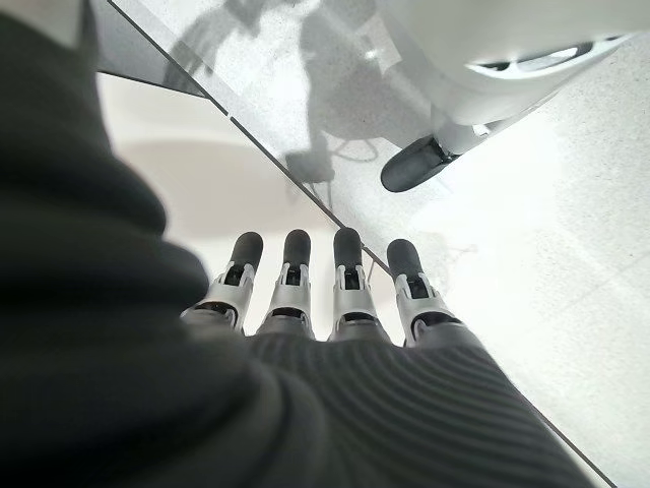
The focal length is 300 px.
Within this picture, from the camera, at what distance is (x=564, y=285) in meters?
0.522

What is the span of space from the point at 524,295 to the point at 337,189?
0.387m

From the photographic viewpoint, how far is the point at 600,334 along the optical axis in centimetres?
52.5

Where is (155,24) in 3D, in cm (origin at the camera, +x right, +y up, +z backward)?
(-29.1, 44.8, -61.4)

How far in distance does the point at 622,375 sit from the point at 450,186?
0.461 metres

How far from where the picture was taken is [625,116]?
42.7 centimetres

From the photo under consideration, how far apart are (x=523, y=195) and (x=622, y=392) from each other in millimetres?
415

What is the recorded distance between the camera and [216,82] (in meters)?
0.609

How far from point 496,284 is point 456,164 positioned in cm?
23.0

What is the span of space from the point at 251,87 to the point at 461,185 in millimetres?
431

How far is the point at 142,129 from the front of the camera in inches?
12.60

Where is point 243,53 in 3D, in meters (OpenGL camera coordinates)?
(-0.107, 0.366, -0.579)

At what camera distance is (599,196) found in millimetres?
468

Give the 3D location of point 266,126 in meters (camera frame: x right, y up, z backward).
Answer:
(-0.066, 0.237, -0.604)

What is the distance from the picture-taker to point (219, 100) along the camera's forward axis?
61.7cm

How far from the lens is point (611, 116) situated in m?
0.433

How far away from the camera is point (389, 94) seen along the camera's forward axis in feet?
1.713

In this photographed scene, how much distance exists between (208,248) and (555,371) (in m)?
0.674
